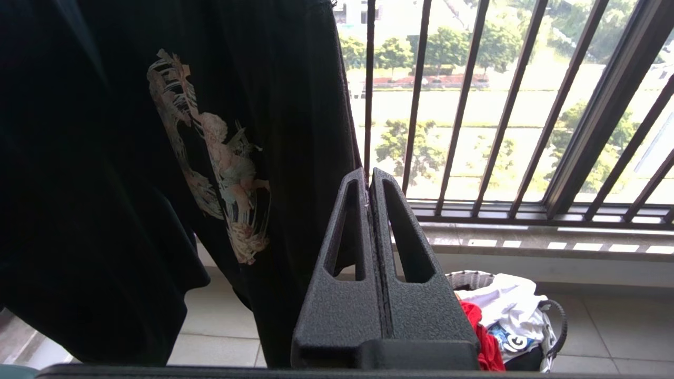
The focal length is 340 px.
Of the two, the basket at pixel (471, 279) and the spot at (391, 56), the farther is the basket at pixel (471, 279).
Relative to the camera, the spot at (537, 249) sits at a depth of 1120 millimeters.
In the depth comparison of the spot at (555, 28) and the spot at (593, 166), the closer one is the spot at (555, 28).
Seen from the camera, the spot at (504, 228) lies at a depth of 1181 millimeters.
The spot at (593, 166) and the basket at pixel (471, 279) are 524 millimeters apart.
The estimated depth of the spot at (603, 160) from the camera is 1045 millimeters.
As the crow flies, the spot at (391, 56) to the spot at (537, 249) is 792 millimeters.
